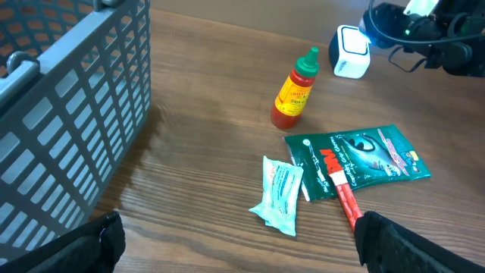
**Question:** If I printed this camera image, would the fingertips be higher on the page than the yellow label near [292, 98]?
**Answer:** no

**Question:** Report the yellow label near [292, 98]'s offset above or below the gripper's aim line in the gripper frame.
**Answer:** down by 6.6 cm

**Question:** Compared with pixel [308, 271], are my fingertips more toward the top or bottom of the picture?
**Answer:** top

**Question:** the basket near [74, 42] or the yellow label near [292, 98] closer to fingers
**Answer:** the basket

